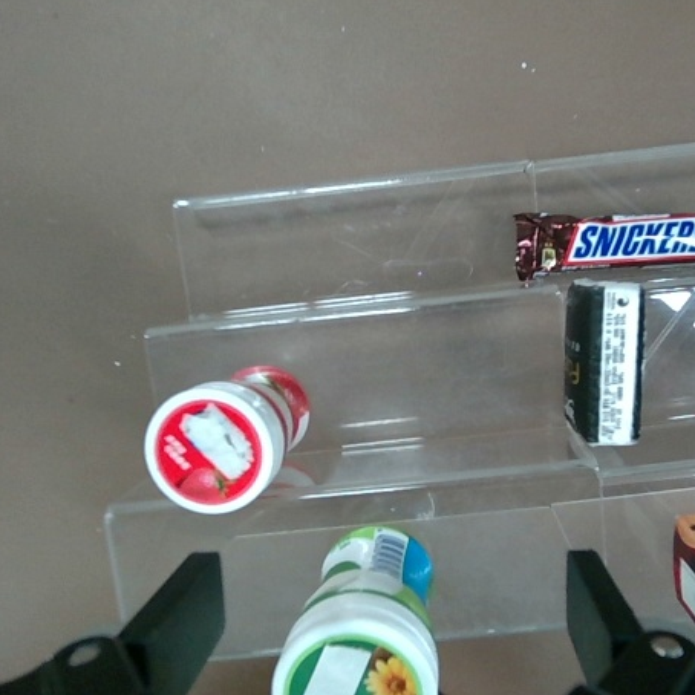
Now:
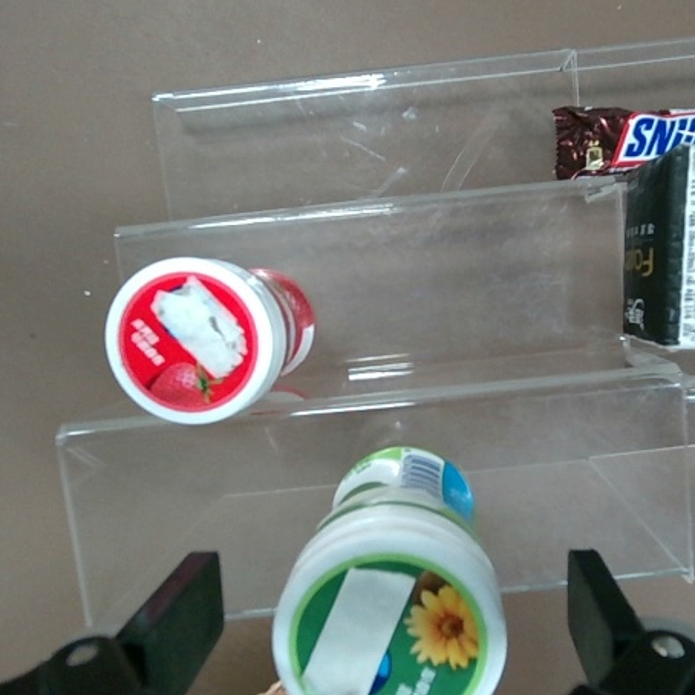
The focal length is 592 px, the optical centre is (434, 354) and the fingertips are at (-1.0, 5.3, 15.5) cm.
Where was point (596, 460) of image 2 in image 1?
[531, 535]
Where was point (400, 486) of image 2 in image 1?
[369, 568]
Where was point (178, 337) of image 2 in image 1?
[200, 449]
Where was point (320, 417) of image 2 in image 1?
[313, 500]
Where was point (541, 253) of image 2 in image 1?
[498, 349]
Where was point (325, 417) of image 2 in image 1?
[316, 500]
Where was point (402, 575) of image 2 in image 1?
[362, 649]
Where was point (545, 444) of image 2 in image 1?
[491, 522]
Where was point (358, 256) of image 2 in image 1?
[346, 352]
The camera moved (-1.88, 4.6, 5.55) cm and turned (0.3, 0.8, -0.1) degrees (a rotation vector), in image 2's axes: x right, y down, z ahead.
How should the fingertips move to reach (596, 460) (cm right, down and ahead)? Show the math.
In image 1: (531, 535)
Lens distortion: small
Without the rotation = (531, 535) rotated by (-0.3, -0.8, 0.1) degrees = (522, 538)
Disparity in y = 538 - 460 = 78 px
Pixels from centre = 538 - 354 = 184 px
Depth = (focal length * move down - pixels from centre * move ahead) / disparity = (592 * 4.6 - 184 * 5.55) / 78 = (2723.2 - 1021.2) / 78 = 1702 / 78 = 21.8 cm
Right of the camera = (x - centre x) * depth / focal length = (596 - 434) * 21.8 / 592 = 6.0 cm
Down from the camera = (y - centre y) * depth / focal length = (460 - 354) * 21.8 / 592 = 3.9 cm
Offset = (right, down, depth) - fingertips = (6.0, 3.9, 21.8) - (-1.0, 5.3, 15.5) = (7.0, -1.4, 6.3) cm
Would closing now pinch that exact spot? no
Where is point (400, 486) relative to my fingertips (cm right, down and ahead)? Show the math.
In image 1: (369, 568)
Lens distortion: small
Without the rotation = (369, 568) rotated by (-0.3, -0.8, 0.1) degrees = (360, 572)
Disparity in y = 572 - 486 = 86 px
Pixels from centre = 572 - 354 = 218 px
Depth = (focal length * move down - pixels from centre * move ahead) / disparity = (592 * 4.6 - 218 * 5.55) / 86 = (2723.2 - 1209.9) / 86 = 1513.3 / 86 = 17.6 cm
Right of the camera = (x - centre x) * depth / focal length = (400 - 434) * 17.6 / 592 = -1.0 cm
Down from the camera = (y - centre y) * depth / focal length = (486 - 354) * 17.6 / 592 = 3.9 cm
Offset = (right, down, depth) - fingertips = (-1.0, 3.9, 17.6) - (-1.0, 5.3, 15.5) = (0.0, -1.4, 2.1) cm
Would closing now pinch that exact spot? no
